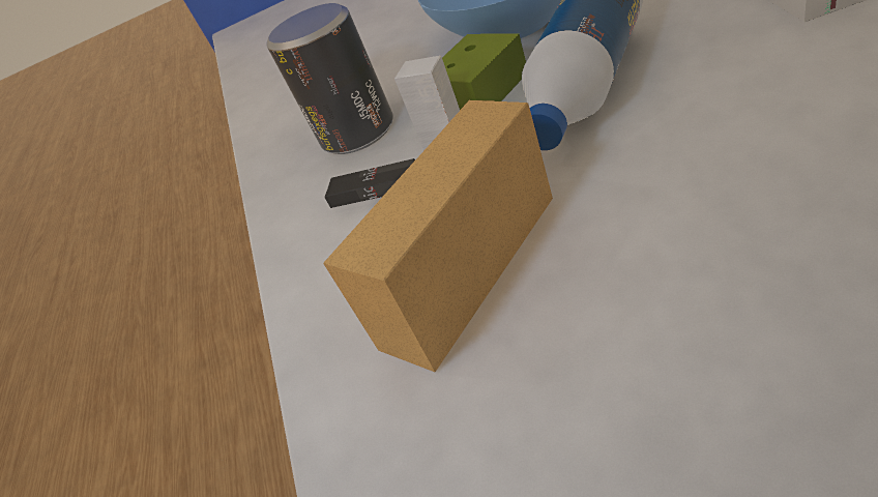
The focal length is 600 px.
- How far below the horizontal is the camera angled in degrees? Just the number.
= 39
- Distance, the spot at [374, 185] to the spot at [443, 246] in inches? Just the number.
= 6.6
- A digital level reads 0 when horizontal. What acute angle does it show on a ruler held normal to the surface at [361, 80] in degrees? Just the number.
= 0
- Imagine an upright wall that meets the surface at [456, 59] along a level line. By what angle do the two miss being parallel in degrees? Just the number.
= 88
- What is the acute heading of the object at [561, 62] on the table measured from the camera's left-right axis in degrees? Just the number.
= 66
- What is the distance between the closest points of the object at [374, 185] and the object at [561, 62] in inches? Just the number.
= 3.6
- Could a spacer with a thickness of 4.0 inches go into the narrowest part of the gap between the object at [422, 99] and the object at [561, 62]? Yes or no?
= No
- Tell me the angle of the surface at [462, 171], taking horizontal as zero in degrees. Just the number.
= 1
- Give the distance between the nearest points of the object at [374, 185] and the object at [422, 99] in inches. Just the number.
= 0.9
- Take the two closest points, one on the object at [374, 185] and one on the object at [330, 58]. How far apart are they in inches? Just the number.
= 1.9
